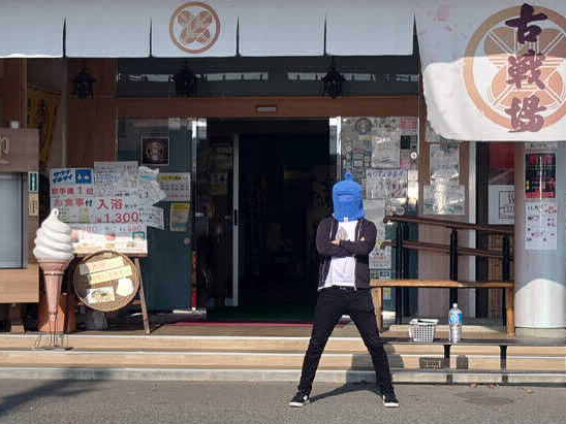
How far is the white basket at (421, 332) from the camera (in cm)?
853.9
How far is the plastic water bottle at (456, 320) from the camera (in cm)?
843.0
